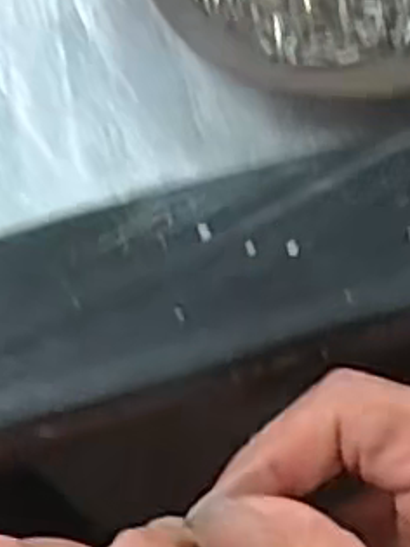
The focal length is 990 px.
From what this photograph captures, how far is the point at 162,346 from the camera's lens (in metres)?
0.245

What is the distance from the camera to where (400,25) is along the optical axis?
26.6 centimetres

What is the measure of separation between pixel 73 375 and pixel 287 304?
0.055 m

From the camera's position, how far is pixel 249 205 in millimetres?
256

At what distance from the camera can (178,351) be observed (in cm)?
24.4

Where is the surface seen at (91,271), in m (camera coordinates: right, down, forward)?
(-0.029, 0.000, 0.252)

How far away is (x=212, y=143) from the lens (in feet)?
0.892

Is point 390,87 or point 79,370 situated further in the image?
point 390,87

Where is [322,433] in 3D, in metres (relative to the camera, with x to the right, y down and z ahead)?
(0.025, 0.034, 0.207)

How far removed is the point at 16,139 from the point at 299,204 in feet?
0.267

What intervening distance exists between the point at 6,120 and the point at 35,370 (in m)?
0.077

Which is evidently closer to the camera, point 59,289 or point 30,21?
point 59,289

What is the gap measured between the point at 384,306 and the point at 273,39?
80mm

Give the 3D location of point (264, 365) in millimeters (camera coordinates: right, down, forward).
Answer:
(15, 23, 245)

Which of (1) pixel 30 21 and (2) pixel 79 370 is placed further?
(1) pixel 30 21

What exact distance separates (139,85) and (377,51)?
0.067m

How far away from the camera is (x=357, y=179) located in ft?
0.841

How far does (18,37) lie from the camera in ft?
0.951

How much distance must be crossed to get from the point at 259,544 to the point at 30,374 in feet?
0.248

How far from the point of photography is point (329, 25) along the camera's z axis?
0.876ft

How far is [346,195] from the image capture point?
255 mm
